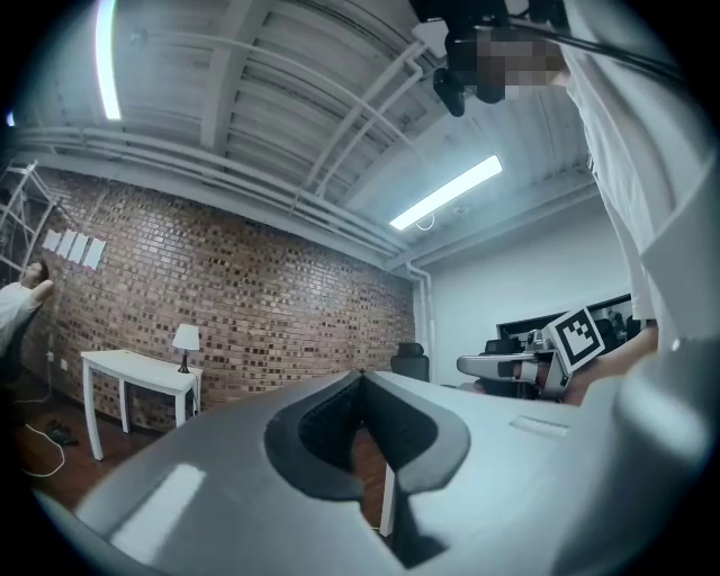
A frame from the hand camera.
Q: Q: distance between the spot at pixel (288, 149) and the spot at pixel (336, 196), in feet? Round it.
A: about 3 ft
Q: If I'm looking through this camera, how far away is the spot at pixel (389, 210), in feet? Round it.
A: about 7 ft
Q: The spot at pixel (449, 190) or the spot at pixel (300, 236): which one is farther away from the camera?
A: the spot at pixel (300, 236)
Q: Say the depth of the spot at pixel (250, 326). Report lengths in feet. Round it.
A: about 5 ft
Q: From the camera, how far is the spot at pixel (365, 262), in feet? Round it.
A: about 9 ft
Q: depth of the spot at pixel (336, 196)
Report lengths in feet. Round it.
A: about 7 ft
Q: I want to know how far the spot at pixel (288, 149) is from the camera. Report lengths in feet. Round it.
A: about 5 ft
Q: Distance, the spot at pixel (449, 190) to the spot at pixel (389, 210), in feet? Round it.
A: about 3 ft
